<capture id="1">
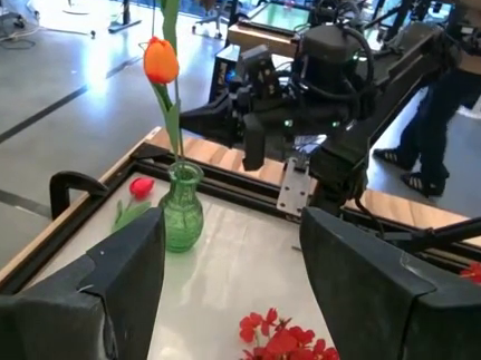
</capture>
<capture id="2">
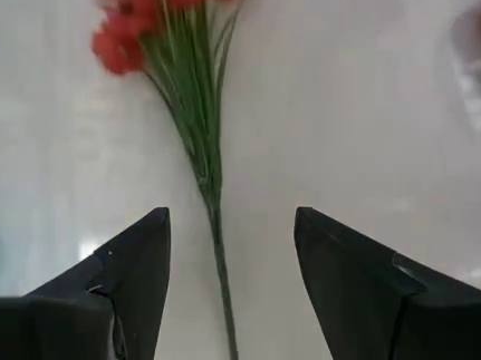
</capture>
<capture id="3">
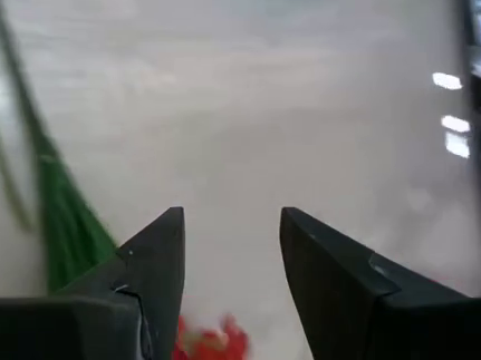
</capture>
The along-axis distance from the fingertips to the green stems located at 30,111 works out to 9.6 centimetres.
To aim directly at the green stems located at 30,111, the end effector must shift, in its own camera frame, up.
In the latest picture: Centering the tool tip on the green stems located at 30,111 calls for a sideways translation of 10.3 centimetres to the left.
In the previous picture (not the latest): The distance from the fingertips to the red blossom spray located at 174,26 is 16.5 centimetres.
